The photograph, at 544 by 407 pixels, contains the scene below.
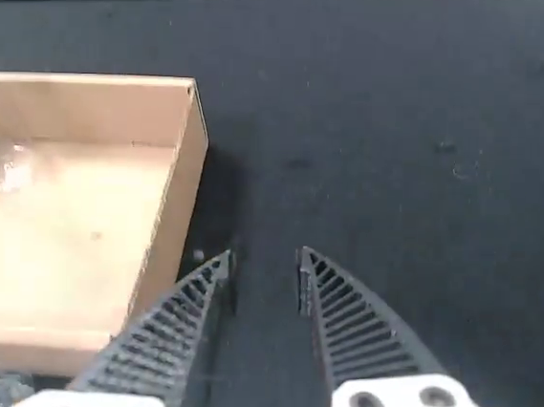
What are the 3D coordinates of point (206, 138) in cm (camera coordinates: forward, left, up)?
(26.9, 4.1, 4.1)

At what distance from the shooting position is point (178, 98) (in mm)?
244

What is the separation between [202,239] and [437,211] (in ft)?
0.43

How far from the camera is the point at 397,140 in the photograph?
0.877ft

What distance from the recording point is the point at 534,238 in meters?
0.22

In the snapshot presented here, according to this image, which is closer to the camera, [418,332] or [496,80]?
[418,332]

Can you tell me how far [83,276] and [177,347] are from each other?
0.511 feet

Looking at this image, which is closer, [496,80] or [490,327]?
[490,327]

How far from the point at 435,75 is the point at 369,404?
27.2cm

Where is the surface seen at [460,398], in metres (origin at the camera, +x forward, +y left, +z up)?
(0.076, -0.033, -0.035)

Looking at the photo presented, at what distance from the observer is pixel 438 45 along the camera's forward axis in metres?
0.32

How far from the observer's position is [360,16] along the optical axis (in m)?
0.34

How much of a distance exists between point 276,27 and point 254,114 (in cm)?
9.7

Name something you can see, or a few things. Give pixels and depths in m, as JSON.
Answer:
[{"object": "cardboard box", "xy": [89, 219], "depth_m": 0.249}, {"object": "tabletop", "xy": [404, 113], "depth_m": 0.281}]

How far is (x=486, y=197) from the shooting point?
240 millimetres

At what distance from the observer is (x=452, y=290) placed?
211 millimetres

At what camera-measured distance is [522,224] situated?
0.23 m
